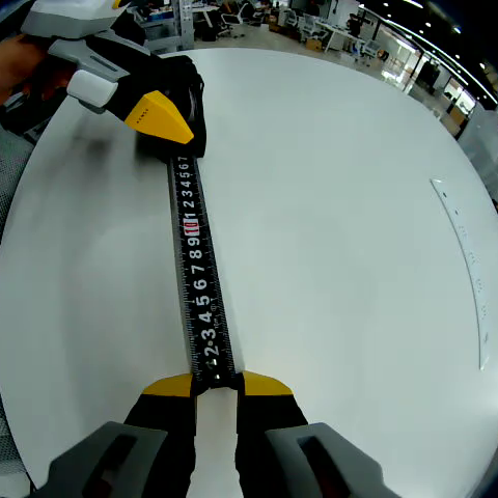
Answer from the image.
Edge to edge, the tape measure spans 0.022 m.
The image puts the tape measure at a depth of 0.117 m.
